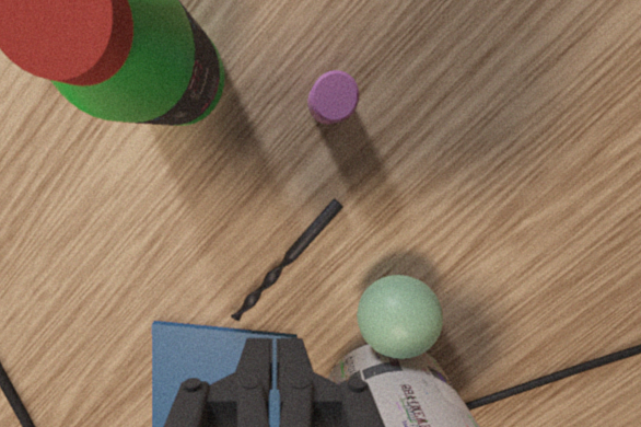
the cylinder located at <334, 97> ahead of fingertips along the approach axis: 6.2 cm
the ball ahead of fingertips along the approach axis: 5.2 cm
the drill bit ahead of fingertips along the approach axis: 8.6 cm
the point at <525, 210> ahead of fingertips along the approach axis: 9.0 cm
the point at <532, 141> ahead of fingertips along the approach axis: 8.9 cm
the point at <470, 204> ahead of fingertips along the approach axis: 9.0 cm
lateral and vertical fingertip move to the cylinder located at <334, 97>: Right by 2.5 cm, then up by 8.5 cm
